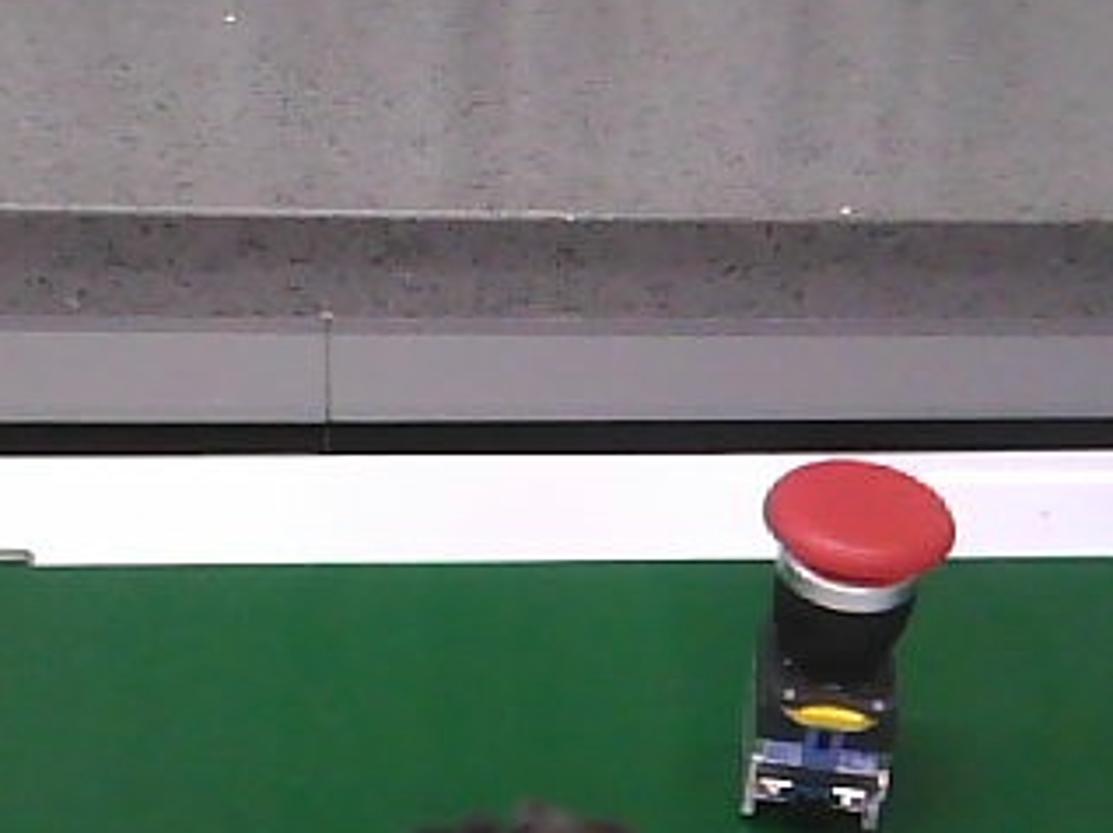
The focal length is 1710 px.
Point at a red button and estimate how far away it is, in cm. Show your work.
Position in the image: (855, 519)
Endpoints: (764, 509), (954, 537)
Span in the image = √((954 − 764)² + (537 − 509)²) = 192 px
Actual span ≈ 3.8 cm
Distance from the camera = focal length × actual span / span in the image = 1710 × 3.8 / 192 = 33.8 cm
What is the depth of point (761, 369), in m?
0.62
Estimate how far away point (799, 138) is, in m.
0.63
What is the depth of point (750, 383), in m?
0.62
